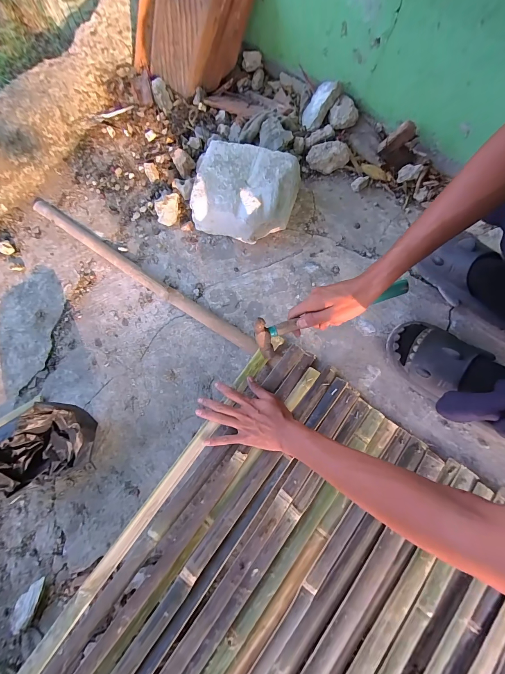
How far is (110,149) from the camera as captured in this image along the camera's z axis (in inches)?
33.49

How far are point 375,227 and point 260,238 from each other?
0.28 meters

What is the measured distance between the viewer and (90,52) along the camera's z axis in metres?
0.85

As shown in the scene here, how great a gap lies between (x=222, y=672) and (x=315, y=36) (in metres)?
1.30

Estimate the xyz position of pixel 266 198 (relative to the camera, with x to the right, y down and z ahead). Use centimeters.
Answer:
(3.0, -30.8, 63.6)

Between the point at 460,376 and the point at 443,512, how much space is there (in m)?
0.32

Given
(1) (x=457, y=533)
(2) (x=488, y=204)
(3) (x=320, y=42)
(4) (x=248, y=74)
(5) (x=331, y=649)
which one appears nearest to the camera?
(1) (x=457, y=533)

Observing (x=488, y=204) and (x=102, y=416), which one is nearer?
(x=488, y=204)

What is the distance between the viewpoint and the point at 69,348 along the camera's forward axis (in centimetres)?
67.9

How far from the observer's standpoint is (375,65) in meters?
0.66

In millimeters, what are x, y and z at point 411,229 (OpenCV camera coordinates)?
(227, -152, 404)

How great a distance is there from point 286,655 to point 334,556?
0.16 meters

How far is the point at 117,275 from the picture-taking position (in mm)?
729

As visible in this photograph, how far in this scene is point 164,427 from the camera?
1.916 ft

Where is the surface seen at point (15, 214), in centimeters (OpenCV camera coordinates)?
(-67.3, -34.4, 80.4)

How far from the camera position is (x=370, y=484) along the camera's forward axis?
0.32 meters

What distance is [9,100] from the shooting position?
0.82m

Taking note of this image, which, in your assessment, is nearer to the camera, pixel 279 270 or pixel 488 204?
pixel 488 204

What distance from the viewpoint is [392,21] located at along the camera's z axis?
1.922ft

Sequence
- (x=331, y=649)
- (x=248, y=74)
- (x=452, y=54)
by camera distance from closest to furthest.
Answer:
(x=331, y=649) → (x=452, y=54) → (x=248, y=74)

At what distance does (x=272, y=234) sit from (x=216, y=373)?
1.235ft

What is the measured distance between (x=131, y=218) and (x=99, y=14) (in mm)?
653

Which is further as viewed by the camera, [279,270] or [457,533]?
[279,270]
